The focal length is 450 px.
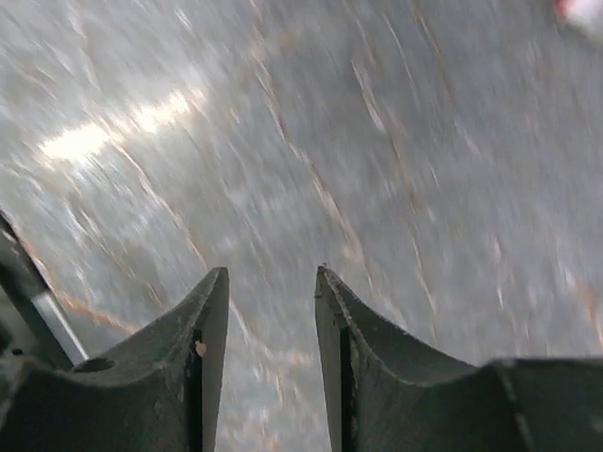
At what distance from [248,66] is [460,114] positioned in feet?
0.32

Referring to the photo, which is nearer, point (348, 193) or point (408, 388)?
point (408, 388)

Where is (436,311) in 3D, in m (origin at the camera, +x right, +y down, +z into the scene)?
(0.074, 0.048, 0.253)

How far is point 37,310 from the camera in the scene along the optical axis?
22.7 centimetres

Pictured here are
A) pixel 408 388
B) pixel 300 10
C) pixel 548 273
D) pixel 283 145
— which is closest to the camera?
pixel 408 388

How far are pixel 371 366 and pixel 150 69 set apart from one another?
15.8 cm

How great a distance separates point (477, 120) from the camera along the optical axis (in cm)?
20.7

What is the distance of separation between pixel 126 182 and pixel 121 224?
0.86 inches

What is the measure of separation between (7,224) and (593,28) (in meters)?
0.27

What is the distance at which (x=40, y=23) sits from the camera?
0.17m

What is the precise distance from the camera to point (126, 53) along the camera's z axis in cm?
18.0

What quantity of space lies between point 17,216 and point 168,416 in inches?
7.17

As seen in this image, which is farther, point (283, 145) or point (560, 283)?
point (560, 283)

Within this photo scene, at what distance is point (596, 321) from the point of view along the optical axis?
26.6cm

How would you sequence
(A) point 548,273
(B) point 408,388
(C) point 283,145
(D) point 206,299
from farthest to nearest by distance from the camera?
1. (A) point 548,273
2. (C) point 283,145
3. (D) point 206,299
4. (B) point 408,388

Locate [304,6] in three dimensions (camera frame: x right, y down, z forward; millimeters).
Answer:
(1, -88, 179)

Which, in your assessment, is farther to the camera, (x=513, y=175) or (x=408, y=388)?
(x=513, y=175)

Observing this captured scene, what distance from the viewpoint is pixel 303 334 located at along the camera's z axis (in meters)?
0.25

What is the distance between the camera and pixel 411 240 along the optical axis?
9.11 inches

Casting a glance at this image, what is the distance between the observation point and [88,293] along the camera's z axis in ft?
0.75

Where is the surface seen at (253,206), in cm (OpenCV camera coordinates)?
(-2.3, -0.9, 21.5)

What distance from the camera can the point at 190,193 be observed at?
0.21 meters

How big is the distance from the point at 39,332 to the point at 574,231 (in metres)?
0.28
